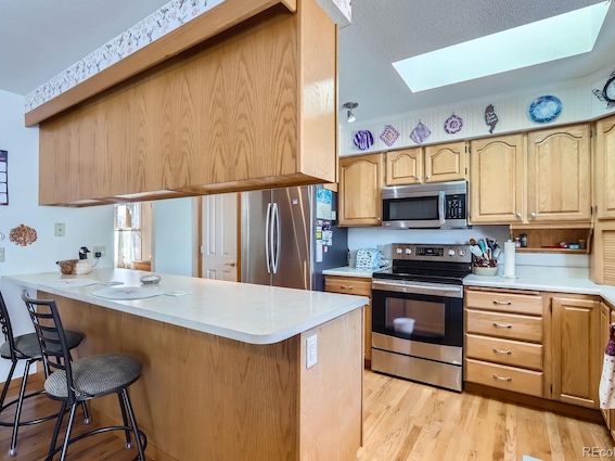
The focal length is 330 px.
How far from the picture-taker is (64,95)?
219cm

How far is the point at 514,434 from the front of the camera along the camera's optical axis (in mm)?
2058

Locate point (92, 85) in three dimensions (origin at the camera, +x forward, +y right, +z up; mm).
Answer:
(1966, -1286, 870)

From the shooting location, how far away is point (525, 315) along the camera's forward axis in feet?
7.83

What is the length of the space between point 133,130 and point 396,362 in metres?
2.65

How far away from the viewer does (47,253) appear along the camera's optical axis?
107 inches

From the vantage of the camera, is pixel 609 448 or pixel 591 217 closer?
pixel 609 448

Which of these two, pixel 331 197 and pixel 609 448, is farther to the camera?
pixel 331 197

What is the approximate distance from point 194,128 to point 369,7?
1034 mm

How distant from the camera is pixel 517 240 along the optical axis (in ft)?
9.48

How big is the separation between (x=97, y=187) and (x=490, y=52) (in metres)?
2.87

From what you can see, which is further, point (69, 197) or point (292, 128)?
point (69, 197)

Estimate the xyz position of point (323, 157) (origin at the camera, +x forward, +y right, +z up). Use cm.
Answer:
(146, 7, 32)

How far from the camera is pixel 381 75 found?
7.61 ft

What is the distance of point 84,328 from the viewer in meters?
2.21

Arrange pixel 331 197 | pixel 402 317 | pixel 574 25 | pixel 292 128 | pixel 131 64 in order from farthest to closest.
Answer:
pixel 331 197, pixel 402 317, pixel 574 25, pixel 131 64, pixel 292 128

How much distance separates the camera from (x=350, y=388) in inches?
63.2

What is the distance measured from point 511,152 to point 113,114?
2915 millimetres

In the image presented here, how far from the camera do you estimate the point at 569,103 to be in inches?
96.2

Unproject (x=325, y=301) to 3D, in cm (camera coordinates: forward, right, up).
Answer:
(157, 9, -34)

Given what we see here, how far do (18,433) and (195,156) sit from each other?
2.03m

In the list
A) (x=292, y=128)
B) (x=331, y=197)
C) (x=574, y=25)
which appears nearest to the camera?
(x=292, y=128)

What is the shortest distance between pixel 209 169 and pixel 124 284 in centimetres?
106
